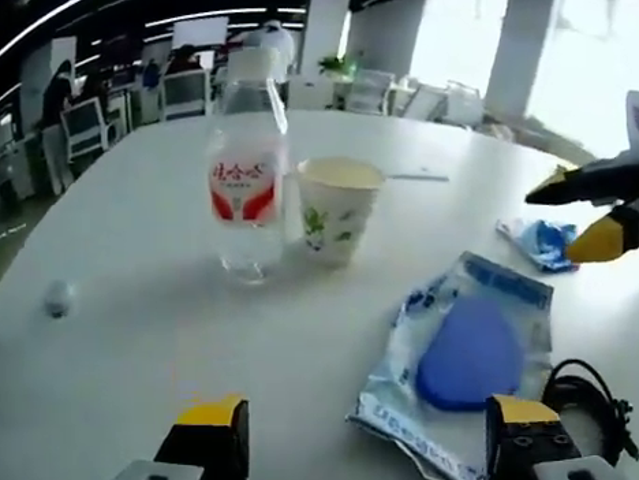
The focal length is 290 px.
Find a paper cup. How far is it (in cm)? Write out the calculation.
Location: (328, 229)
Edges: (300, 195), (366, 221)
Size in the image = √((366 − 300)² + (221 − 195)²) = 71 px
Real size ≈ 5.6 cm
Distance = focal length × real size / size in the image = 290 × 5.6 / 71 = 22.9 cm
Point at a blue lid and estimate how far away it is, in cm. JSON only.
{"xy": [471, 363], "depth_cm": 18.7}
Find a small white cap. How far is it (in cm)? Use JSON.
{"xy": [250, 64], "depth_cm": 12.4}
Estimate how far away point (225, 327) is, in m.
0.191
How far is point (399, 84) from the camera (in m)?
2.849
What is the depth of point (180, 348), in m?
0.171
